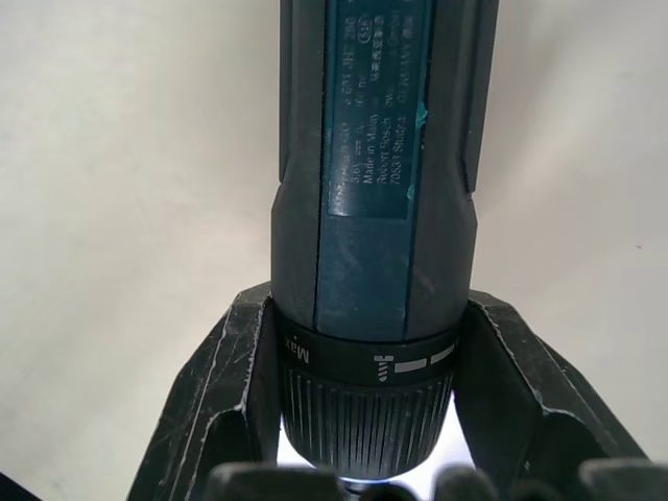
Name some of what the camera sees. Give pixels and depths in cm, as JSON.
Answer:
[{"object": "electric screwdriver", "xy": [371, 209], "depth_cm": 6.4}]

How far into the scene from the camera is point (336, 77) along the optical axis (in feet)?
0.200

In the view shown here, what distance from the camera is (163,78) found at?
10.1 cm

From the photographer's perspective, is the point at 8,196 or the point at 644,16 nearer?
the point at 644,16

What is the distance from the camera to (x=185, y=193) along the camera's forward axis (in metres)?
0.109

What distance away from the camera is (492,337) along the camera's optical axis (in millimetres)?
72

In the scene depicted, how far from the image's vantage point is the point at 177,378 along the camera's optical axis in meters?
0.063

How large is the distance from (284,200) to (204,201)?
1.85 inches

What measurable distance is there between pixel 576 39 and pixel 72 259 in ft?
0.460

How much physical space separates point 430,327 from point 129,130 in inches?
3.57

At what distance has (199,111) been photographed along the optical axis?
0.102 m

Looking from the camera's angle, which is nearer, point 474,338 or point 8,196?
point 474,338

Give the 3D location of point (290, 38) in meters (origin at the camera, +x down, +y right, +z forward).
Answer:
(-0.033, -0.007, 0.065)

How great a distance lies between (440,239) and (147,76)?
84 millimetres

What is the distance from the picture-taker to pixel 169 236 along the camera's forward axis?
0.374 ft

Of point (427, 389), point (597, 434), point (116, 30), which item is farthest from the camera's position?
point (116, 30)

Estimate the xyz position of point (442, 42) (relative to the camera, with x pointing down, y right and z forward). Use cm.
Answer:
(-3.0, 1.6, 6.1)

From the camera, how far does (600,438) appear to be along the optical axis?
0.056 metres
